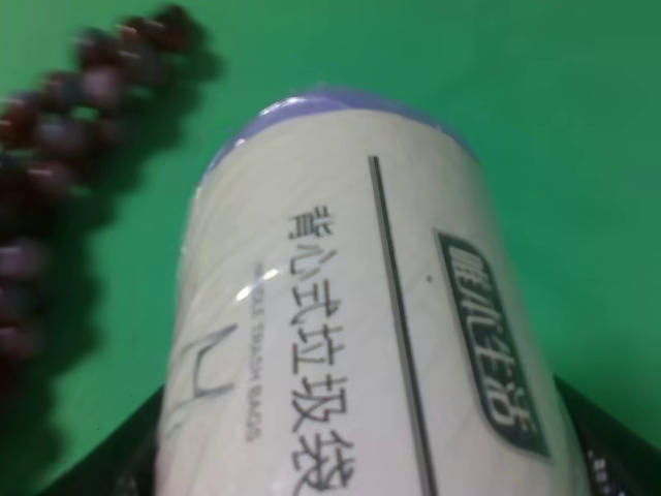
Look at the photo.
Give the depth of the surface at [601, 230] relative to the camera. about 9.4 in
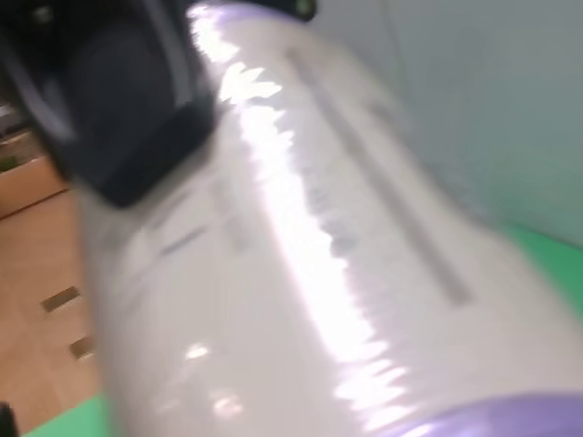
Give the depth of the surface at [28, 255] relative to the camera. about 153.6 in
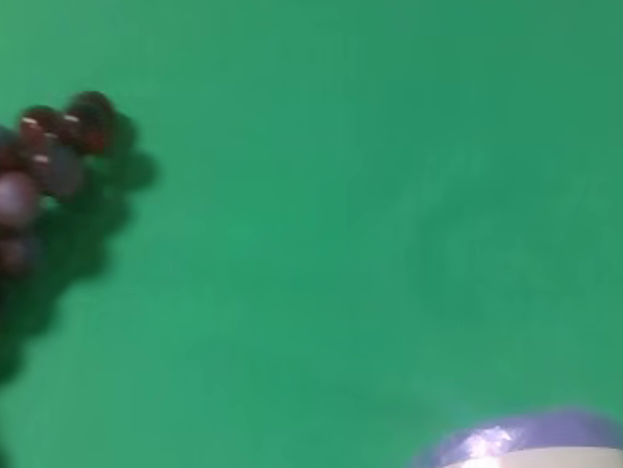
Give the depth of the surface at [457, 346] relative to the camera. about 12.8 in
